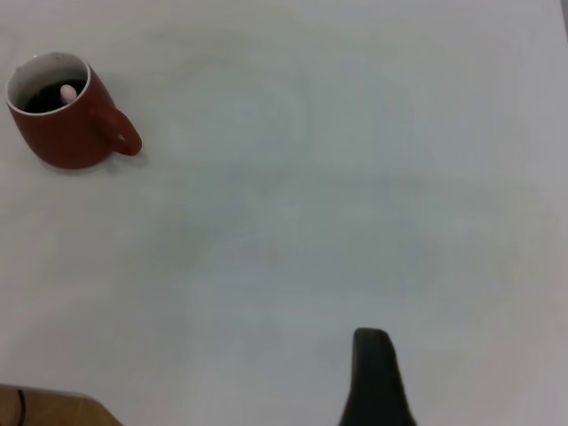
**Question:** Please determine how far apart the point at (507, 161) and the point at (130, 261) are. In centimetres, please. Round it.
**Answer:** 40 cm

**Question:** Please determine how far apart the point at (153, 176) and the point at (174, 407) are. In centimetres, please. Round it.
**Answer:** 24 cm

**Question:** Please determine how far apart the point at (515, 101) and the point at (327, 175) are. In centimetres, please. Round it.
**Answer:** 24 cm

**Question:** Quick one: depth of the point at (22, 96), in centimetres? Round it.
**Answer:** 54 cm

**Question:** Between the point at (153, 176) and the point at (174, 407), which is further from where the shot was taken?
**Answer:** the point at (153, 176)

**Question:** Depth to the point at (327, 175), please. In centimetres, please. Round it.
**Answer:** 57 cm

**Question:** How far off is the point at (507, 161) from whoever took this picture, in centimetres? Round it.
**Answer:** 58 cm

